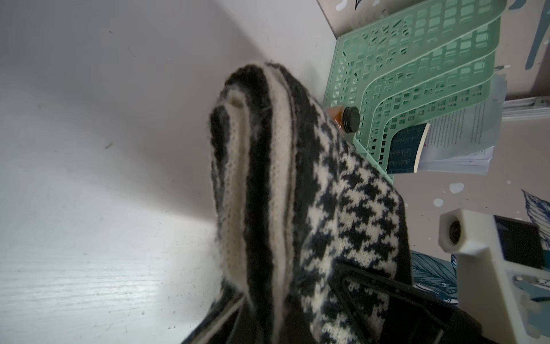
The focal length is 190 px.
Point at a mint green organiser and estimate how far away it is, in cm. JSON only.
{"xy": [390, 59], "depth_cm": 37.8}
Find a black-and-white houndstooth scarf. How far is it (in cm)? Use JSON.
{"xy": [348, 225], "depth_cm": 15.8}
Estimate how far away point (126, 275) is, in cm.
20.4
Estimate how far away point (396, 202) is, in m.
0.174
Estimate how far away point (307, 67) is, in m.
0.403
